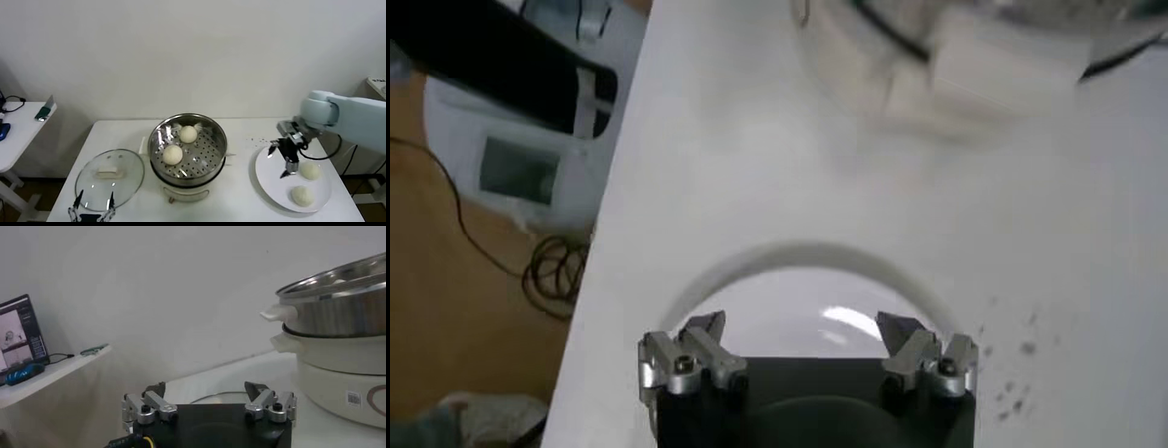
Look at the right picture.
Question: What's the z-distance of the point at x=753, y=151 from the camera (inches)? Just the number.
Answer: 15.8

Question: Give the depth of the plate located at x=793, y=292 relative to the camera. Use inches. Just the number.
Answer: 14.7

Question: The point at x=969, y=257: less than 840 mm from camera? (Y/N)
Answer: Y

